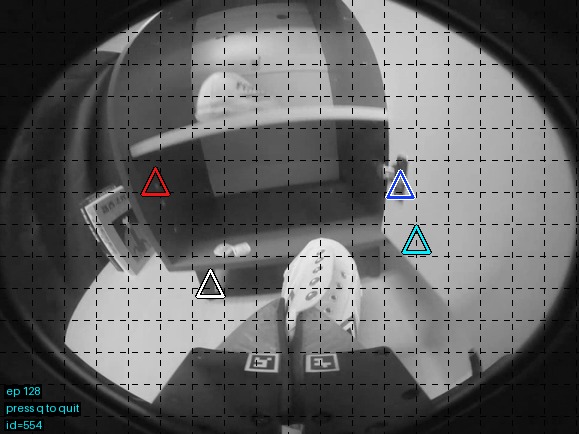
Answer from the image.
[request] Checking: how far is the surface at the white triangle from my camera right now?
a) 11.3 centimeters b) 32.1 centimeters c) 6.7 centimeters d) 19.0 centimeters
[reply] b)
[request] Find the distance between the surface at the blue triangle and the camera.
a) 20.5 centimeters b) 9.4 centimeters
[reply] a)
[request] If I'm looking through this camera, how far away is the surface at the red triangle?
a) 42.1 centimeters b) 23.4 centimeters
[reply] b)
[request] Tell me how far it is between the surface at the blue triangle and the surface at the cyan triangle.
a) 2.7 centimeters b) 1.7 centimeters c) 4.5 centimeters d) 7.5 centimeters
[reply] d)
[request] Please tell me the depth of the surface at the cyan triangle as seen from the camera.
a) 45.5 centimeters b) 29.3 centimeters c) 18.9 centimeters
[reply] c)
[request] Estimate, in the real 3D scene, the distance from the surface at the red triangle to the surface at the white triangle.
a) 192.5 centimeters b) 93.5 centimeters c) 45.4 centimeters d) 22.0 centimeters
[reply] d)
